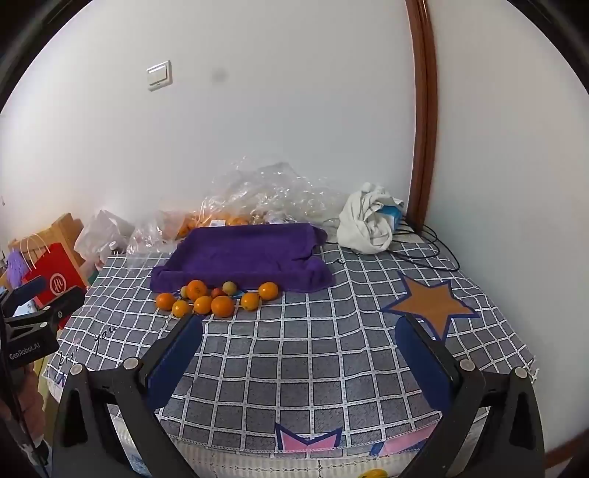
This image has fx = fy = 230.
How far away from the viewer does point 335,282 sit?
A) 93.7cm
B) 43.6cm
B
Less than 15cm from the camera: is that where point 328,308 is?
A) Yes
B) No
B
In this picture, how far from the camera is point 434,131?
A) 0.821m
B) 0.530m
B
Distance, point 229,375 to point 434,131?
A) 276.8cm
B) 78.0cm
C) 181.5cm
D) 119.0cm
B
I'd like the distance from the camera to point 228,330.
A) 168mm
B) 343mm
B
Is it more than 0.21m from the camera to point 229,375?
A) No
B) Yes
B
